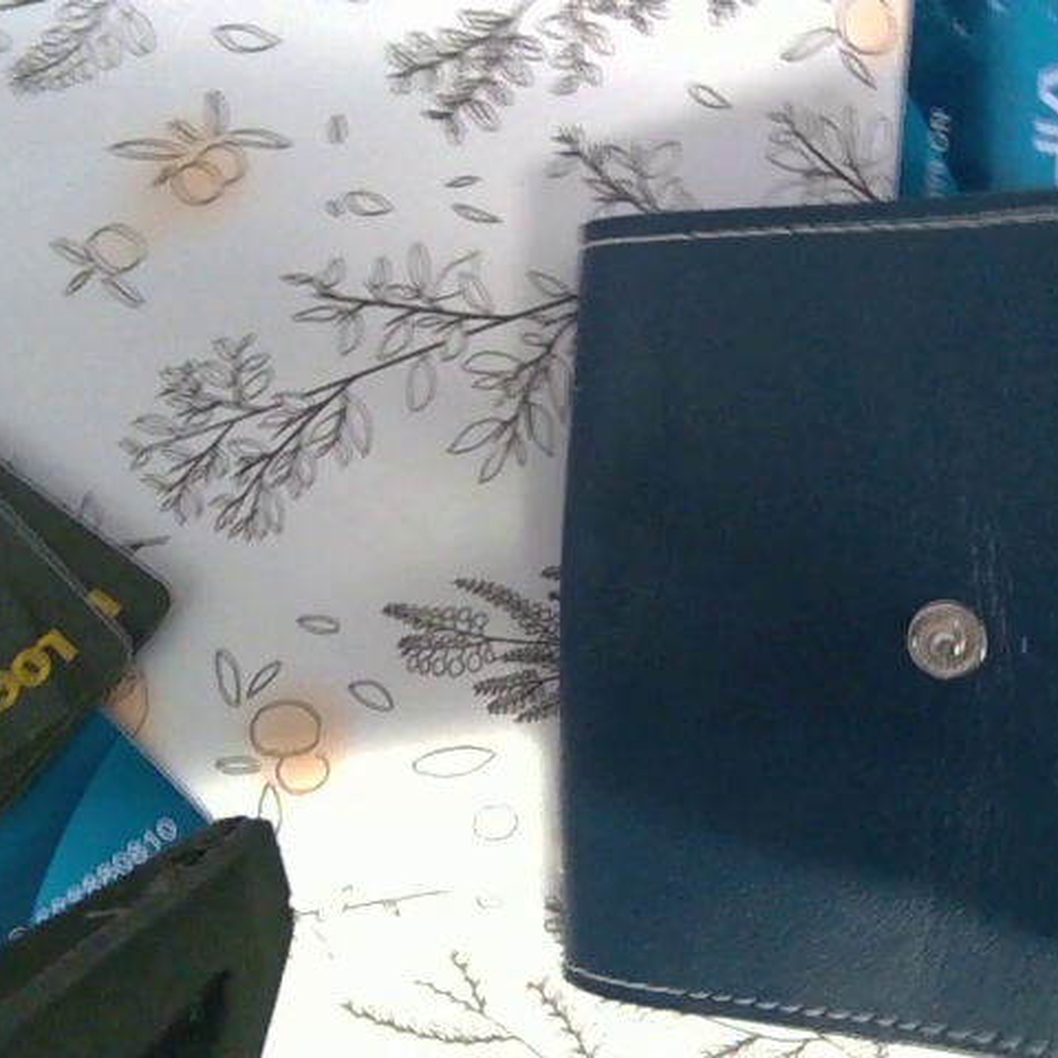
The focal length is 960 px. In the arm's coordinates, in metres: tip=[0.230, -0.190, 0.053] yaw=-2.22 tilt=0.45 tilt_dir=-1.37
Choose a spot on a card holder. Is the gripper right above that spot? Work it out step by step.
Card holder: at (882, 435)
Where the gripper would land: (614, 766)
Gap right in the picture ≈ 0.029 m
Gap up in the picture ≈ 0.042 m
Picture right, in the arm's axes = (cos(yaw), sin(yaw)) = (cos(-2.22), sin(-2.22)) = (-0.605, -0.797)
Picture up, in the arm's axes = (-sin(yaw), cos(yaw)) = (0.797, -0.605)
Move = gap right × picture right + gap up × picture up = 0.029 × (-0.605, -0.797) + 0.042 × (0.797, -0.605) = (0.016, -0.049) m
New position = tip + move = (0.230, -0.190) + (0.016, -0.049) = (0.246, -0.239) m
Distance to move = √(0.016² + (-0.049)²) = 0.052 m
Lined up (within 0.02 m)? 0.052 ≥ 0.02, so no
